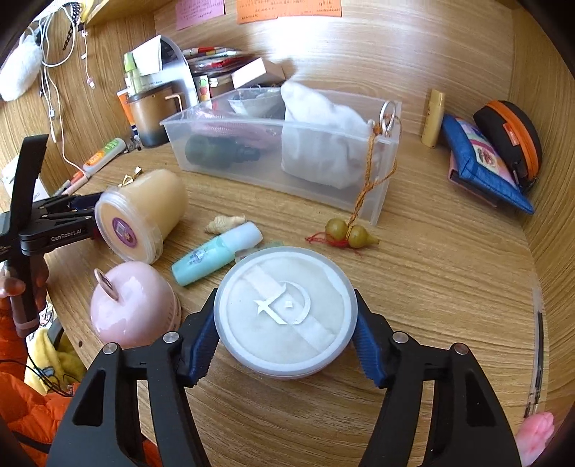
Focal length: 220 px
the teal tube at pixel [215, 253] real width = 2.2 centimetres
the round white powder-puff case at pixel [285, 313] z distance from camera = 8.8 centimetres
